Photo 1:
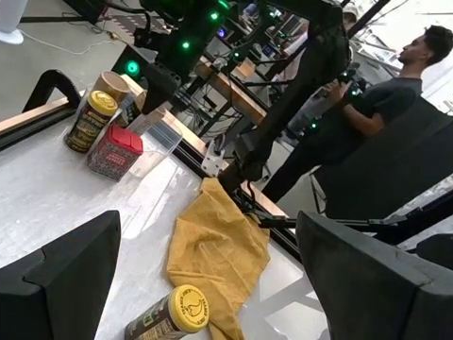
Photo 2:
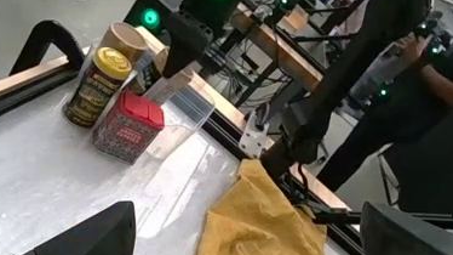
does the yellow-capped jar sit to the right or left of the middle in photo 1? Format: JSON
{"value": "left"}
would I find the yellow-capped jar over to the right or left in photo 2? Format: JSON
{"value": "left"}
